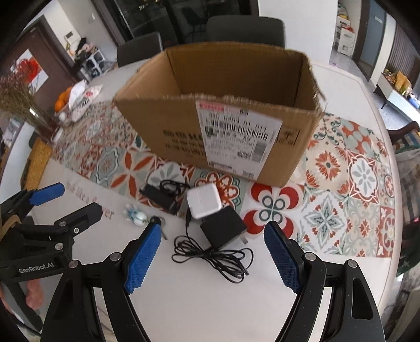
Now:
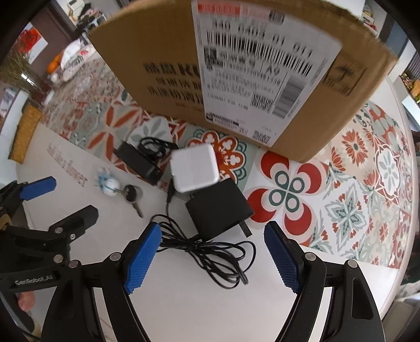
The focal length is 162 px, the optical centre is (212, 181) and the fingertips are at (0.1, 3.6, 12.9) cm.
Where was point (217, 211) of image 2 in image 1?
[222, 228]
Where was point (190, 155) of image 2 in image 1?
[200, 192]
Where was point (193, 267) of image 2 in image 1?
[208, 270]
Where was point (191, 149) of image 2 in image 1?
[200, 187]
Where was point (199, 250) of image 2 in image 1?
[213, 256]
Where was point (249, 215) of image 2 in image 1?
[246, 230]
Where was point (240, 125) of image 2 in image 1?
[233, 168]
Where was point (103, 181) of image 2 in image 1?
[133, 214]
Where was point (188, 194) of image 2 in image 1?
[201, 220]
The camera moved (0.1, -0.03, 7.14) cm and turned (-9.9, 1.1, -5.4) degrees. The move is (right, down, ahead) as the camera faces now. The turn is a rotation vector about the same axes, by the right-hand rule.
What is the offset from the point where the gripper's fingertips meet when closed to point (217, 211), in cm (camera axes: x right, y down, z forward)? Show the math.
Match in image 1: (222, 228)
Lens distortion: too large to triangulate
Estimated depth ≈ 13.8 cm
Right of the camera = (x - centre x) × depth / focal length = (217 - 212) × 13.8 / 162 = 0.4 cm
Down from the camera = (y - centre y) × depth / focal length = (211 - 181) × 13.8 / 162 = 2.6 cm
Offset = (right, down, depth) - fingertips = (0.4, 2.6, 13.8) - (0.1, 3.6, 12.9) = (0.3, -1.0, 0.9) cm
Between the fingers? maybe
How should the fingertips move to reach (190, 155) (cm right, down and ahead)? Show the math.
Match in image 1: (200, 192)
Lens distortion: small
Corrected for the turn = (200, 192) rotated by (9.9, -1.1, 5.4) degrees = (197, 163)
Disparity in y = 163 - 155 = 8 px, too small to triangulate
Estimated depth ≈ 15.5 cm
Right of the camera = (x - centre x) × depth / focal length = (190 - 212) × 15.5 / 162 = -2.1 cm
Down from the camera = (y - centre y) × depth / focal length = (155 - 181) × 15.5 / 162 = -2.5 cm
Offset = (right, down, depth) - fingertips = (-2.1, -2.5, 15.5) - (0.1, 3.6, 12.9) = (-2.2, -6.1, 2.6) cm
Between the fingers? no
